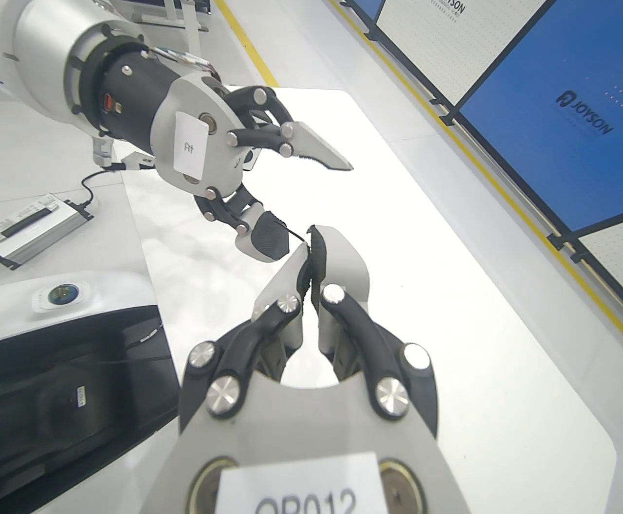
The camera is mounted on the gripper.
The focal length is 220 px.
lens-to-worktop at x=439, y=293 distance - 40.9 centimetres
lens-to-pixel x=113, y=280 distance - 49.8 centimetres
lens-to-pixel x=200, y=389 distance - 6.4 centimetres
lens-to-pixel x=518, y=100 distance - 153.1 centimetres
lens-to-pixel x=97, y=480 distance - 52.6 centimetres
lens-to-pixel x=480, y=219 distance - 149.7 centimetres
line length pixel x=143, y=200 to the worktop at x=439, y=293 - 51.9 centimetres
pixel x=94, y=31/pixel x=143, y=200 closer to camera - pixel x=94, y=31
